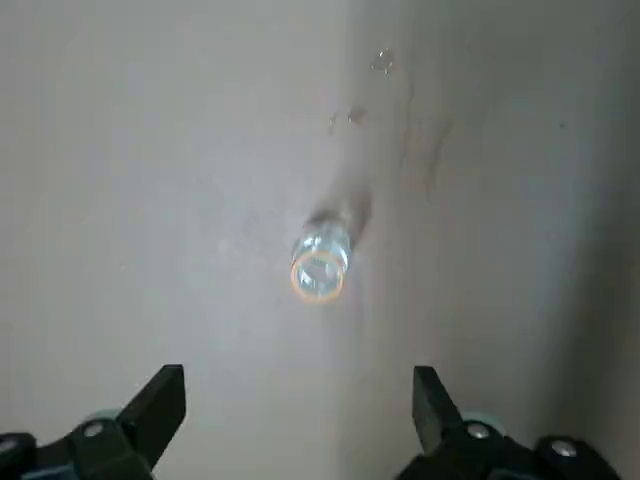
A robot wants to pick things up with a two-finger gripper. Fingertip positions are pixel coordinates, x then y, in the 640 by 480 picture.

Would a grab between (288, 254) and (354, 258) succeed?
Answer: Yes

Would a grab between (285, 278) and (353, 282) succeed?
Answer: Yes

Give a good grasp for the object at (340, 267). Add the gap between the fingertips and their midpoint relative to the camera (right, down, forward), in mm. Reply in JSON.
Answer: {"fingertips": [[283, 257], [356, 271]], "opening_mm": 67, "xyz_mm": [-2, 17, 351]}

